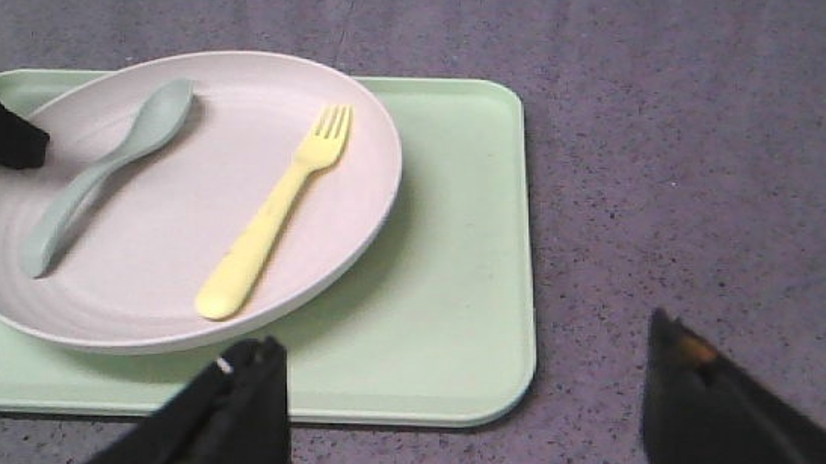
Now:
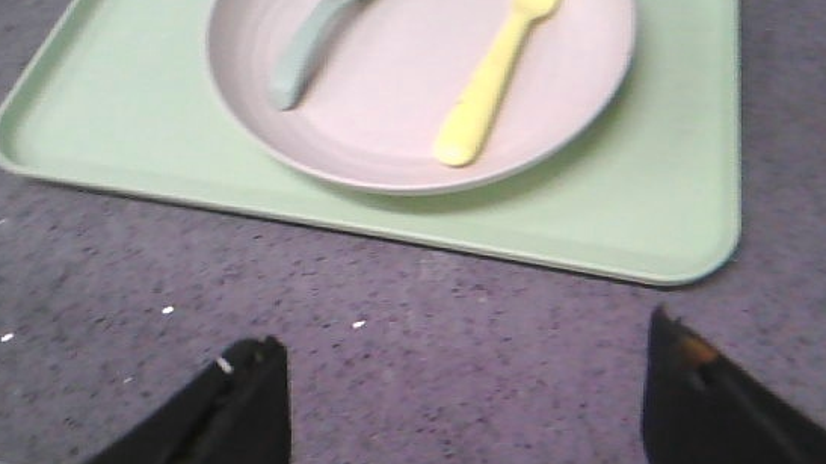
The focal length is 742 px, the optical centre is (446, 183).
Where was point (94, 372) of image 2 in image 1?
out of view
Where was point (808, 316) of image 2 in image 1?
[611, 441]
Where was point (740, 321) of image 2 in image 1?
[547, 454]
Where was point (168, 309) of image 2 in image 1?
out of view
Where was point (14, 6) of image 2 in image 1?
out of view
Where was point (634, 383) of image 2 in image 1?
out of view
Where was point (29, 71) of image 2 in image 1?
out of view
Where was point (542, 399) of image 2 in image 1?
out of view
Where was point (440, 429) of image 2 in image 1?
out of view
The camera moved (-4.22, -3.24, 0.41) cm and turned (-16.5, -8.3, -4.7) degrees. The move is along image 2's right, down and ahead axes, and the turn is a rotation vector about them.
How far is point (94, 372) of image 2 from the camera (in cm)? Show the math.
In image 1: out of view, so can't triangulate
Depth ≈ 32.6 cm
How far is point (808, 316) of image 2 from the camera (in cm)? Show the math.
In image 1: (611, 441)
Lens distortion: small
With the camera's turn undone = (611, 441) rotated by (16.5, 8.3, 4.7) degrees = (702, 240)
Shift in x = 702 − 808 = -106 px
Pixels from centre = 702 − 446 = 256 px
Depth = (focal length × move right − pixels from centre × move ahead) ÷ shift = (742 × (-4.22) − 256 × 0.41) ÷ (-106) = (-3131.24 − 104.96) ÷ (-106) = -3236.2 ÷ (-106) = 30.5 cm
